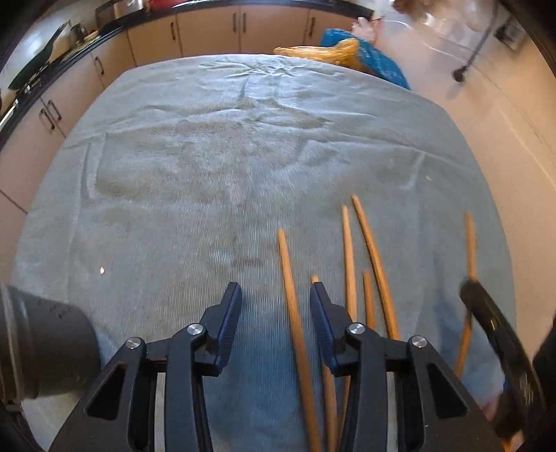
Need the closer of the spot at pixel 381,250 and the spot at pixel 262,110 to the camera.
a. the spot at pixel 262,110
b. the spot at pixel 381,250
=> b
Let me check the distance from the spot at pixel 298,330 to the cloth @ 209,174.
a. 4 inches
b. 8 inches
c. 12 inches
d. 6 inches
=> d
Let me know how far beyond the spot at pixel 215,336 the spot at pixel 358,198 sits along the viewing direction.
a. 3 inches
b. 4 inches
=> b
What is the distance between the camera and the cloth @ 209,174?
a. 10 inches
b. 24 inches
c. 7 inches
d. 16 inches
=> c
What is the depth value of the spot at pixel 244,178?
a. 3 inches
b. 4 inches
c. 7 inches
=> c
